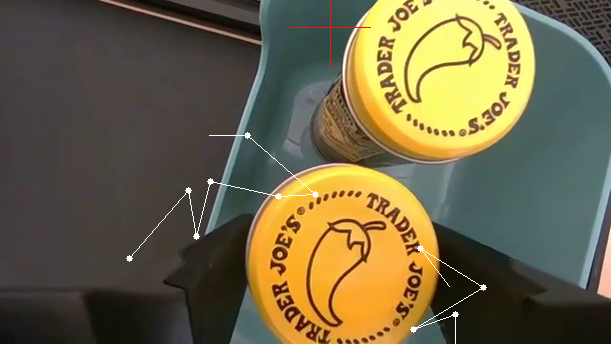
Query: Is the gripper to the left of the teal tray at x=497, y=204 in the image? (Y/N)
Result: Y.
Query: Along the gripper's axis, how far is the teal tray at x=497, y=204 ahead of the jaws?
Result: Roughly 2.1 inches ahead of the tips.
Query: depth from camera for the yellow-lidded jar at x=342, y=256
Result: The depth is 2.7 inches.
